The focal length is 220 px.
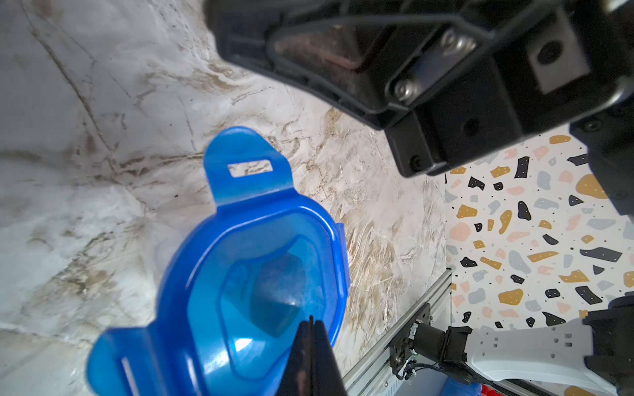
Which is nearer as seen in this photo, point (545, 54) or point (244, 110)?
point (545, 54)

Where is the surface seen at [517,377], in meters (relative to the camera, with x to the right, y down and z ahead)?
(0.311, 0.242, 0.336)

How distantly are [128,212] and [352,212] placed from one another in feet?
0.906

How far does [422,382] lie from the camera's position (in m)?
0.588

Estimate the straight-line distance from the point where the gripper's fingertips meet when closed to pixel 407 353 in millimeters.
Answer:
513

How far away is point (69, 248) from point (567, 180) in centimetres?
86.8

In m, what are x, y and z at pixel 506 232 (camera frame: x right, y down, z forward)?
(0.543, 0.068, 0.623)

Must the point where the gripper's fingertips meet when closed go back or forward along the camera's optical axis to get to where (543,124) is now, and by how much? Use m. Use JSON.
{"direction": "back", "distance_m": 0.027}

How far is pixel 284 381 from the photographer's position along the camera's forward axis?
0.207ft

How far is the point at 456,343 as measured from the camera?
43.1cm

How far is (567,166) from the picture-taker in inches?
20.89

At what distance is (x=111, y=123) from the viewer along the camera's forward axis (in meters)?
0.160

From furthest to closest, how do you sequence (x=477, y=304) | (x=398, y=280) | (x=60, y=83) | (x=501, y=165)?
(x=477, y=304) > (x=501, y=165) > (x=398, y=280) > (x=60, y=83)

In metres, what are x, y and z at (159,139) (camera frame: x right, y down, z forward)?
(-0.124, -0.051, 0.179)

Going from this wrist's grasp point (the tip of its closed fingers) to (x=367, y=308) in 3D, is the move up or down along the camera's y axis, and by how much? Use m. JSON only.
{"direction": "down", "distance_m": 0.118}

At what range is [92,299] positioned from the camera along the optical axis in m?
0.156

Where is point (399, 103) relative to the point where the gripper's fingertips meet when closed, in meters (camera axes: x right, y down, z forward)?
(0.033, -0.087, -0.010)

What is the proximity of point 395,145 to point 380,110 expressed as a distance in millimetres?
20

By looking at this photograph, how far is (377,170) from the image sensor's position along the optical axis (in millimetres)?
400

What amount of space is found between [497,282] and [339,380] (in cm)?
81.3

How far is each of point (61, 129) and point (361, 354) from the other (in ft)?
1.484

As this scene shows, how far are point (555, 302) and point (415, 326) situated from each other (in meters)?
0.401

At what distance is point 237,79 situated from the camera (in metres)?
0.221

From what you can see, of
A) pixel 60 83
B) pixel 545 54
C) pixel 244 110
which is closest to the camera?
pixel 545 54

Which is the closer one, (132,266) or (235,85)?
(132,266)

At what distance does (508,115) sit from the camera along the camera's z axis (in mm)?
73
